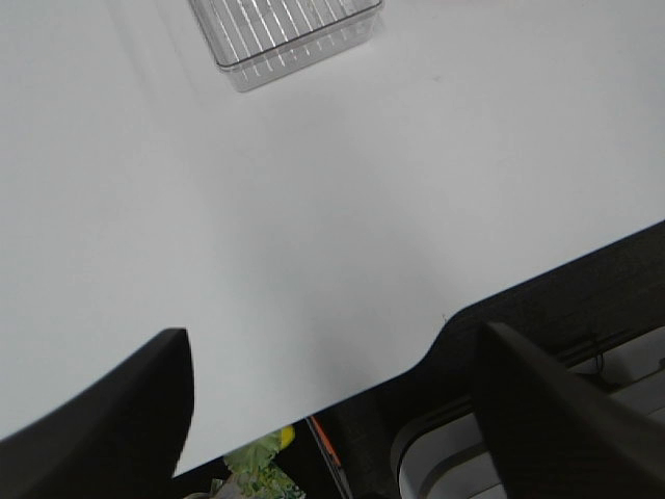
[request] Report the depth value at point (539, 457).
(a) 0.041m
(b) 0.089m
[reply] (b)
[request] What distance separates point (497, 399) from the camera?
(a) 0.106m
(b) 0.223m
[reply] (a)
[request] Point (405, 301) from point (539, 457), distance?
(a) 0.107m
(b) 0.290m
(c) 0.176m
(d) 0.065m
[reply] (b)
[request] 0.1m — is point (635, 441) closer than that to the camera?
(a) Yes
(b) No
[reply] (a)
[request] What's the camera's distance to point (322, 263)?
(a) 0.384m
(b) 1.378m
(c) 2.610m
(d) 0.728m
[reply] (a)
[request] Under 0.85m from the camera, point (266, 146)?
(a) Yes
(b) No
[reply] (a)
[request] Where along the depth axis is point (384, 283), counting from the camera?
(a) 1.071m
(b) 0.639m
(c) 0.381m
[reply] (c)
